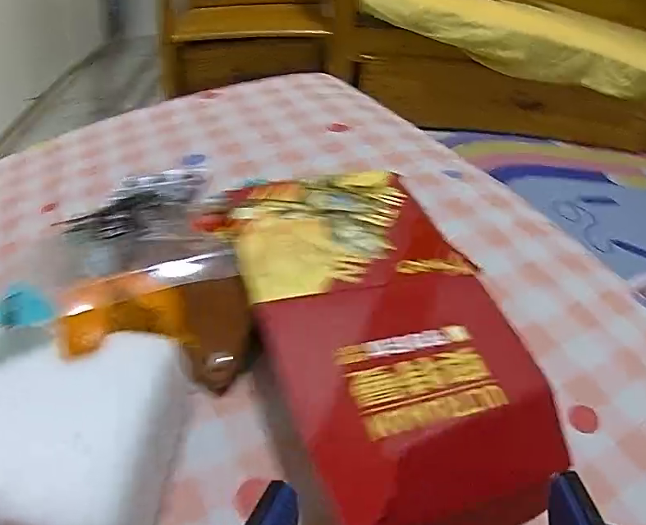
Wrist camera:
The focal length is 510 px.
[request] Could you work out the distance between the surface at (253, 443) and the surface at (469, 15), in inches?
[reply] Best guess: 50.4 in.
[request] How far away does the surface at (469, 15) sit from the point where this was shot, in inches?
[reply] About 45.6 in.
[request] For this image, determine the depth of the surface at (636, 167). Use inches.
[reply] I'd estimate 52.0 in.
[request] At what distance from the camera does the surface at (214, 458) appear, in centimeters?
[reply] Close to 15.0 cm.
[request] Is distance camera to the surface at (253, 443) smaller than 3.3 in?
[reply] No
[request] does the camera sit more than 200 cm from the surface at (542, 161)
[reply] No
